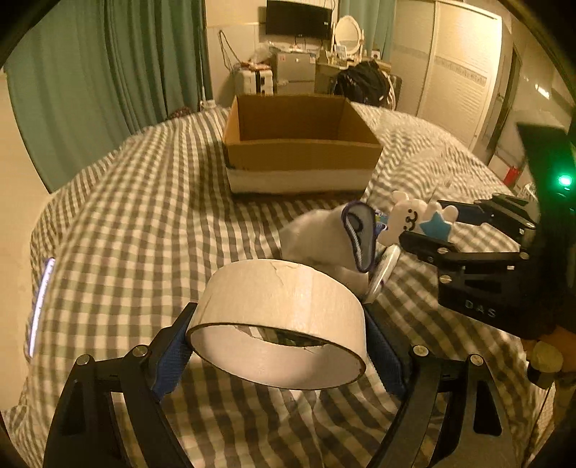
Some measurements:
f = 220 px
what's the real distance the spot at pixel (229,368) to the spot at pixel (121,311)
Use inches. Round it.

~4in

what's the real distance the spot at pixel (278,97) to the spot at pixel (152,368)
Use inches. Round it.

~17in

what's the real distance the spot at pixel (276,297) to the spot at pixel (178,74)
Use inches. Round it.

~97in

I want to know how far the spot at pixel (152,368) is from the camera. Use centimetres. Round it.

~6cm

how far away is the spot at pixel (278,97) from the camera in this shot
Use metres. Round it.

~0.34m

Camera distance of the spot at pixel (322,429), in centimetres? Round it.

~12cm

